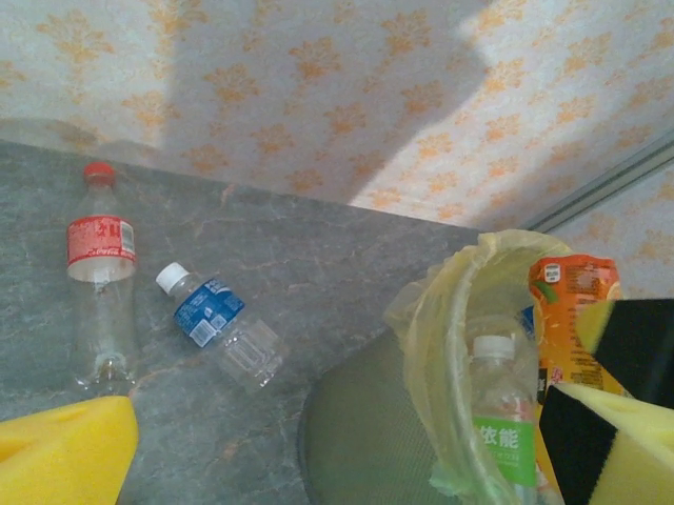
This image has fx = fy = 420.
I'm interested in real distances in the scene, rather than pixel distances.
dist the point at (125, 262) to the point at (347, 421): 0.262 m.
distance camera to the red-label bottle: 0.393 m.
